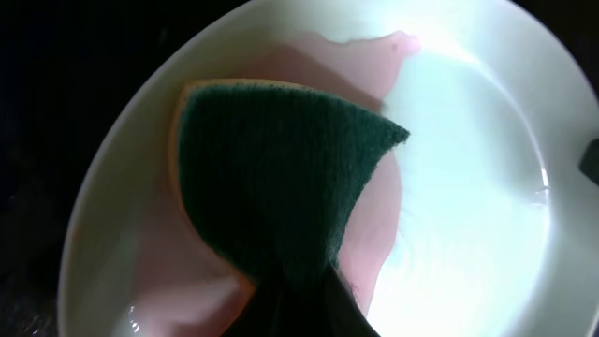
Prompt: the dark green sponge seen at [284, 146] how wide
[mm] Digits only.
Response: 57

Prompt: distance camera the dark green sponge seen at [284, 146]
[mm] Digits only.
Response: 88

